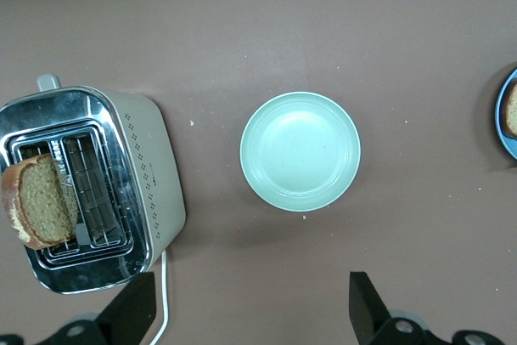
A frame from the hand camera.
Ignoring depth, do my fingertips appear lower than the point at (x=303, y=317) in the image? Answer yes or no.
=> No.
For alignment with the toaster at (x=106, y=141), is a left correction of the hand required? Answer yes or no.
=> Yes.
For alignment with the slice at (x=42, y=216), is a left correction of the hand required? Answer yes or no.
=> Yes.
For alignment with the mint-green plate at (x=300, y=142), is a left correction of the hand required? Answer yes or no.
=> No.
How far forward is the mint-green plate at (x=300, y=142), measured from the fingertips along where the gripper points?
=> 40 cm.
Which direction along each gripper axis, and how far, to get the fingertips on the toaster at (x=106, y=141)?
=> Left: 18 cm, up: 6 cm, forward: 22 cm.
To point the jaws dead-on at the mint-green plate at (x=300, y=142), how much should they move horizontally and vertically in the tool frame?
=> Right: 5 cm, up: 5 cm.
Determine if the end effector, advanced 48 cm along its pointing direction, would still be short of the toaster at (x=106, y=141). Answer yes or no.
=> No.
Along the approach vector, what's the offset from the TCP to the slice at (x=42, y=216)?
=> 20 cm.
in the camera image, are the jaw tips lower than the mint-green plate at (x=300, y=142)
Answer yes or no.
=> Yes.
